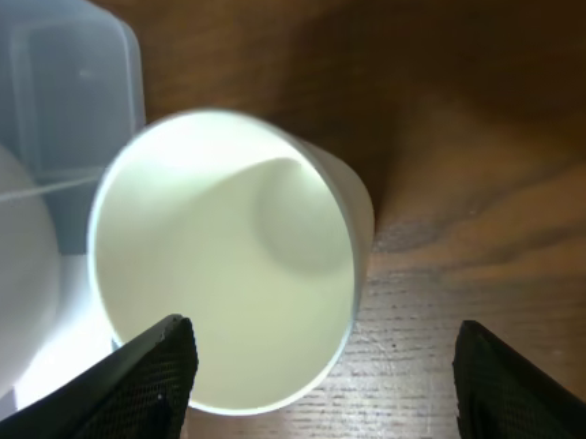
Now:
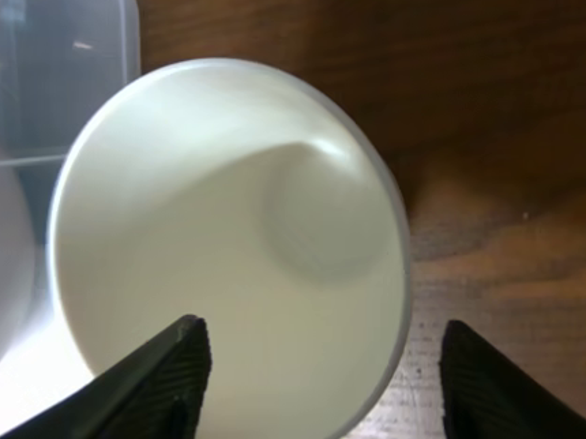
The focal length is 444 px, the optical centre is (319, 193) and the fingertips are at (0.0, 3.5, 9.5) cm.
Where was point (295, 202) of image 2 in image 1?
[282, 208]
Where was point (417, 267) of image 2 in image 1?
[389, 258]
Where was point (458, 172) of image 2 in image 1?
[416, 178]
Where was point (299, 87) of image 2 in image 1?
[274, 129]
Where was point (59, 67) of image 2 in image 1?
[73, 100]
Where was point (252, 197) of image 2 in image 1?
[246, 205]
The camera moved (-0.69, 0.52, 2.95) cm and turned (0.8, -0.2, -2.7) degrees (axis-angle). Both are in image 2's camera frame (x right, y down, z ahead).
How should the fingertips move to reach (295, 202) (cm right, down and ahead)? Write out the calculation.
Same point in image 1: (282, 208)
Lens distortion: small
Corrected for the turn = (282, 208) rotated by (-0.8, 0.2, 2.7) degrees = (283, 212)
Disparity in x = 283 - 295 = -12 px
Pixels from centre = 283 - 319 = -36 px
Depth = (focal length × move right - pixels from centre × move ahead) / disparity = (444 × (-0.69) - (-36) × 2.95) / (-12) = (-306.36 - (-106.2)) / (-12) = -200.16 / (-12) = 16.7 cm
Right of the camera = (x - centre x) × depth / focal length = (295 - 319) × 16.7 / 444 = -0.9 cm
Down from the camera = (y - centre y) × depth / focal length = (202 - 193) × 16.7 / 444 = 0.3 cm
Offset = (right, down, depth) - fingertips = (-0.9, 0.3, 16.7) - (0.0, 3.5, 9.5) = (-0.9, -3.2, 7.2) cm
Between the fingers? no
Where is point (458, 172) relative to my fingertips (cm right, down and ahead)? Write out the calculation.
Same point in image 1: (416, 178)
Lens distortion: small
Corrected for the turn = (416, 178) rotated by (-0.8, 0.2, 2.7) degrees = (418, 189)
Disparity in x = 418 - 458 = -40 px
Pixels from centre = 418 - 319 = 99 px
Depth = (focal length × move right - pixels from centre × move ahead) / disparity = (444 × (-0.69) - 99 × 2.95) / (-40) = (-306.36 - 292.05) / (-40) = -598.41 / (-40) = 15.0 cm
Right of the camera = (x - centre x) × depth / focal length = (458 - 319) × 15.0 / 444 = 4.7 cm
Down from the camera = (y - centre y) × depth / focal length = (172 - 193) × 15.0 / 444 = -0.7 cm
Offset = (right, down, depth) - fingertips = (4.7, -0.7, 15.0) - (0.0, 3.5, 9.5) = (4.7, -4.2, 5.5) cm
Between the fingers? no
